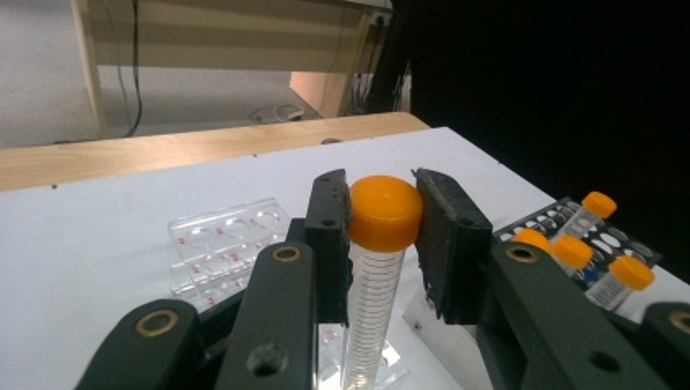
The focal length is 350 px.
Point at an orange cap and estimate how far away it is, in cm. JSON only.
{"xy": [386, 199], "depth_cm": 9.0}
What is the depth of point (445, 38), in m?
1.365
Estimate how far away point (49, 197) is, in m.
0.309
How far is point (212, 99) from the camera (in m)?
1.984
